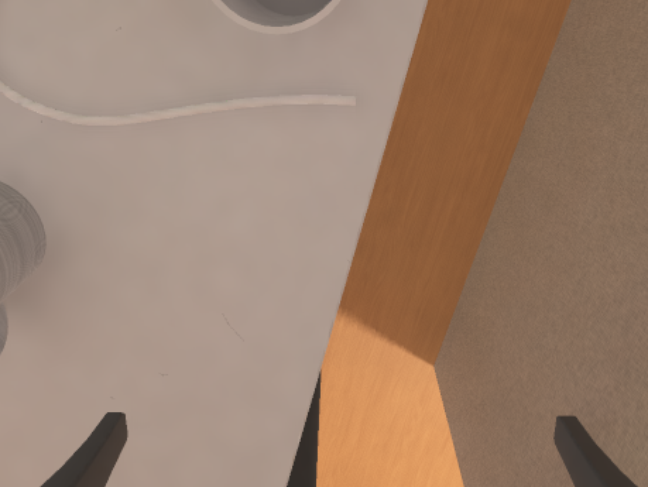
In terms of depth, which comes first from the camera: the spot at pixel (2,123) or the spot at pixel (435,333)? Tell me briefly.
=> Going with the spot at pixel (2,123).
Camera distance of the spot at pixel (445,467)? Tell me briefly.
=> 58.3 inches.
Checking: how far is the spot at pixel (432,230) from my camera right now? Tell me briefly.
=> Maybe 49.1 inches.
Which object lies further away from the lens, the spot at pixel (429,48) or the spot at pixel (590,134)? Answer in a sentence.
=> The spot at pixel (429,48) is more distant.
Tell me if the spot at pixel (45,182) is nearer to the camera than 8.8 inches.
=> no
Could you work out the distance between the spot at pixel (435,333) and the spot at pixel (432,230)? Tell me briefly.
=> Best guess: 9.5 inches.
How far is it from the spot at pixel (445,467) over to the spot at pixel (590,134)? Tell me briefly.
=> Around 36.3 inches, point to point.
